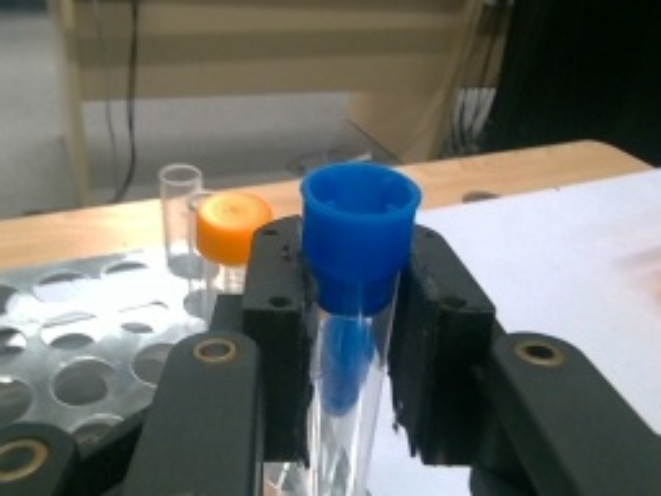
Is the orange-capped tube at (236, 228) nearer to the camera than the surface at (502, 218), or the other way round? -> the orange-capped tube at (236, 228)
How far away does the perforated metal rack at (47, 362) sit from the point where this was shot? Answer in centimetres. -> 16.4 cm
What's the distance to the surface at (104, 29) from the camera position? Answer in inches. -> 51.8 in
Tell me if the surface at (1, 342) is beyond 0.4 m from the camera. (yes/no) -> no
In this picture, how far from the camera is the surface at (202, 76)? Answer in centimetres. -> 150.2 cm
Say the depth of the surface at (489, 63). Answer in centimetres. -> 185.4 cm
